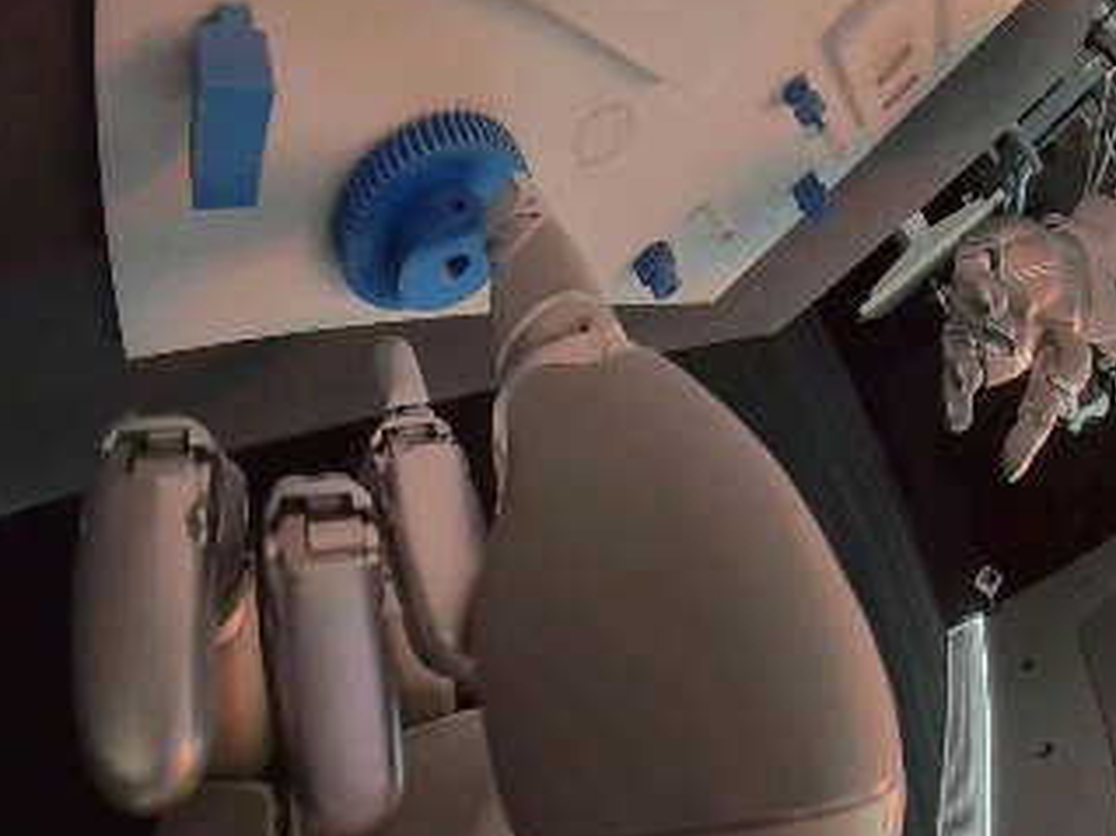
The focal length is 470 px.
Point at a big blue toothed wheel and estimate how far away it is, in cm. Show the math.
Position in the image: (411, 218)
Edges: (390, 310), (454, 111)
Size in the image = sqrt((454 - 390)^2 + (310 - 111)^2) = 209 px
Physical size: about 5.3 cm
Distance from the camera = focal length * physical size / size in the image = 470 * 5.3 / 209 = 11.9 cm
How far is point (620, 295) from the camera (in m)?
0.27
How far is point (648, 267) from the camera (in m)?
0.23
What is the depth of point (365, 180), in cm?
10.9
